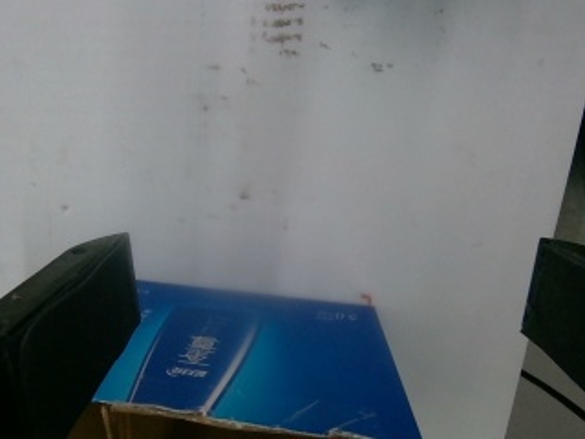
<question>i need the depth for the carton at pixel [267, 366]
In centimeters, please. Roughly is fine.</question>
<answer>Approximately 23cm.</answer>
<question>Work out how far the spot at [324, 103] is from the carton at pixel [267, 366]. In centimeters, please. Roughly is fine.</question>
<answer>Just about 20cm.</answer>
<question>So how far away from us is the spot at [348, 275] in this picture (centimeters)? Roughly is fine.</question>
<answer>It's roughly 34cm from the lens.</answer>
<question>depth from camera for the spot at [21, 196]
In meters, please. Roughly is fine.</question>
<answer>The depth is 0.34m.</answer>
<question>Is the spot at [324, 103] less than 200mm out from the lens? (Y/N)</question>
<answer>N.</answer>
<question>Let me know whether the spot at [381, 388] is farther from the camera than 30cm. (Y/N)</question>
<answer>N.</answer>
